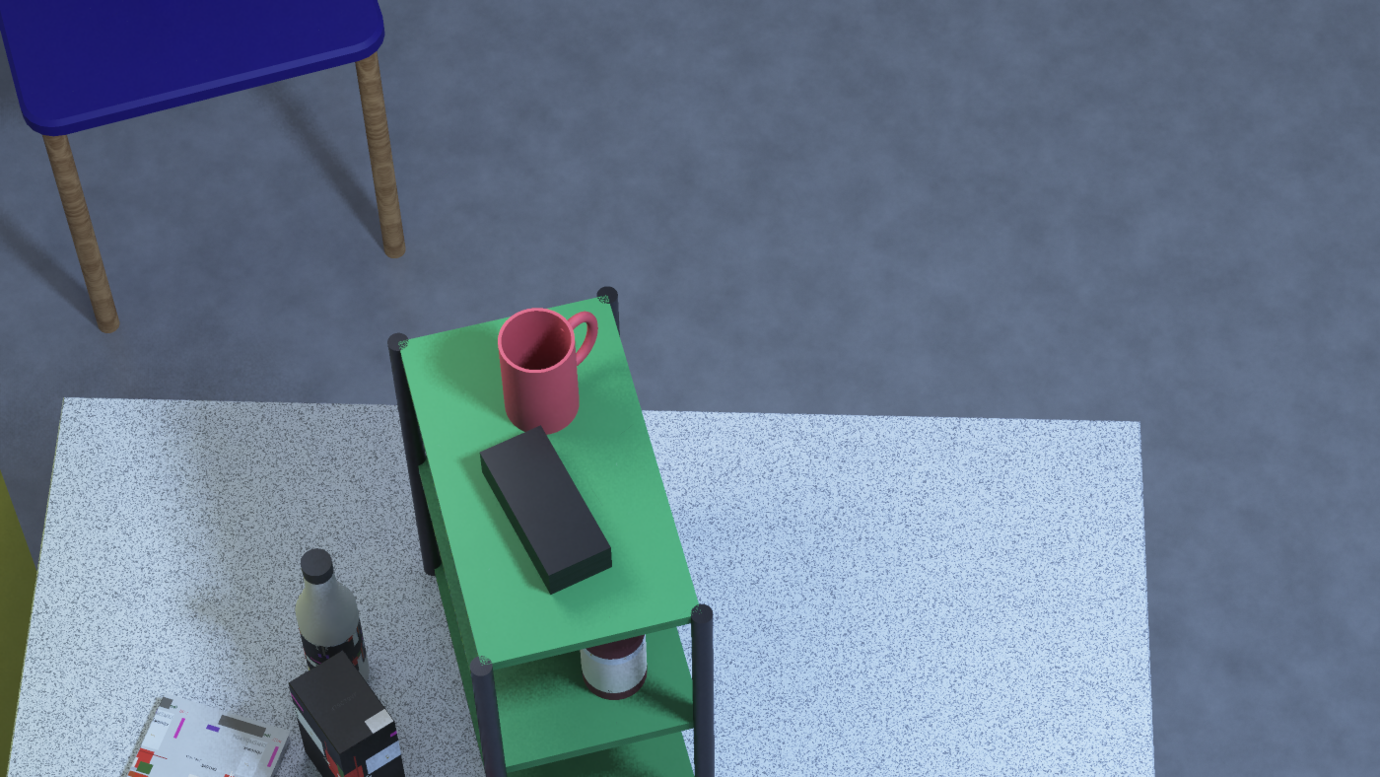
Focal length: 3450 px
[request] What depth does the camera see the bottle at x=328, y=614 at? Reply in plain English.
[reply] Its depth is about 10.9 ft.
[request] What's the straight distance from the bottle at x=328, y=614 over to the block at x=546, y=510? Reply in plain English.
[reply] Just about 1.3 ft.
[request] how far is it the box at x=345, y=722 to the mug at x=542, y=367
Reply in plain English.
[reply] About 1.4 ft apart.
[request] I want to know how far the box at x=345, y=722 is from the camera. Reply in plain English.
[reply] 10.8 ft or so.
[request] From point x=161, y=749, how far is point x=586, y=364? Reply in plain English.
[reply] About 2.1 ft apart.
